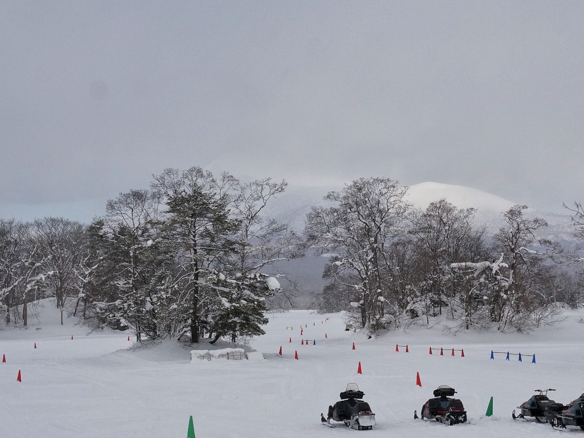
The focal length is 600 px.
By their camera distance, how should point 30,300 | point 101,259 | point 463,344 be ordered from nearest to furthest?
point 463,344 < point 101,259 < point 30,300

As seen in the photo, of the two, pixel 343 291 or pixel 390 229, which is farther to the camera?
pixel 343 291

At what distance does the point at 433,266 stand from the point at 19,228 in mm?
56575

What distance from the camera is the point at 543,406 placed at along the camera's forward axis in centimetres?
1561

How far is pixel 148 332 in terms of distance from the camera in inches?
1659

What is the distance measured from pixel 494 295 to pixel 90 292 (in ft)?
139

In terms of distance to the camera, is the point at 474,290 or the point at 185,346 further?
the point at 474,290

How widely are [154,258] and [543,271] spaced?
32996 millimetres

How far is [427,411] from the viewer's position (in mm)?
16304

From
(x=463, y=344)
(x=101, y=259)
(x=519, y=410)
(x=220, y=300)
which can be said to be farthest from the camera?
(x=101, y=259)

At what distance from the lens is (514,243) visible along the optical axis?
5017 centimetres

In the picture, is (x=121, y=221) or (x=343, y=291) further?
(x=343, y=291)

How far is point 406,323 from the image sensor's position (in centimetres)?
5058

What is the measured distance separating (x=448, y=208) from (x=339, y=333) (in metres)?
16.6

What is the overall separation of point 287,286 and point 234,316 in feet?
28.0

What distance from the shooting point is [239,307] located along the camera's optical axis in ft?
115

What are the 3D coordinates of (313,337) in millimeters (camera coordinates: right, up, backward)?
(2041, -11056, -55489)

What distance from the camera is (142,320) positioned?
136 ft

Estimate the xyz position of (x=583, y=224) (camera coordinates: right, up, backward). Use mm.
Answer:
(16732, -336, -33047)

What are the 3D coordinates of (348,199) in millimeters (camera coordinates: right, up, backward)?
(4808, 1647, -50754)

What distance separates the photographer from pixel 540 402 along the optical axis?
15798 millimetres

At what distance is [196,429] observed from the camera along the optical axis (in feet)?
52.8

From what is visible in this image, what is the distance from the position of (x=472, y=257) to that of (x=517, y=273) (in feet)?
37.9
